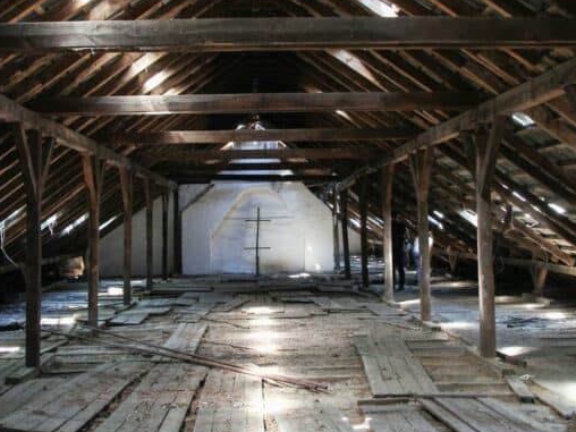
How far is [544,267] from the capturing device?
15.7 meters

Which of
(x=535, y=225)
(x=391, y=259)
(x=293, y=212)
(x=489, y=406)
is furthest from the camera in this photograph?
(x=293, y=212)

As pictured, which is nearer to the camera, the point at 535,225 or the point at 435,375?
the point at 435,375

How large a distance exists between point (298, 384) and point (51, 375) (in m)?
3.03

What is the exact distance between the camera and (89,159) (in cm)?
1272

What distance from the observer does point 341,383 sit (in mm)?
8699

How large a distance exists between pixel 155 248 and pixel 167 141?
1299cm

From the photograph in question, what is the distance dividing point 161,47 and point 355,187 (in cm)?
1722

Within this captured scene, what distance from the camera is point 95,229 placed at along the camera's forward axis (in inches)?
496

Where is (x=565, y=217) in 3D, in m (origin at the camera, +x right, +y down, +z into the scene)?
(4.29, 0.00, 11.76)

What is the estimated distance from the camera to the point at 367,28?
6.53 metres

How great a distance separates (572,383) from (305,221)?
18112mm

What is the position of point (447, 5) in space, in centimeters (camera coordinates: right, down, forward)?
(161, -214, 750)

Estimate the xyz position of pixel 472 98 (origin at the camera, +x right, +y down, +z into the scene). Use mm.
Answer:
(2385, -1536, 9704)

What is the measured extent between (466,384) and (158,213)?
1901 cm

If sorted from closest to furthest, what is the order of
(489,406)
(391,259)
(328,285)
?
1. (489,406)
2. (391,259)
3. (328,285)

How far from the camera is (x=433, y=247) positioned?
76.5 feet

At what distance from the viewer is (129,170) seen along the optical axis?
53.1 ft

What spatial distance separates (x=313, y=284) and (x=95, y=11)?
14.1 metres

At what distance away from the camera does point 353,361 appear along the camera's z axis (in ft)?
32.7

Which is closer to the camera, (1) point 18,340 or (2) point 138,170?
(1) point 18,340

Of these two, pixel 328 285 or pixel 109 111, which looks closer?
pixel 109 111

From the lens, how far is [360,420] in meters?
7.24
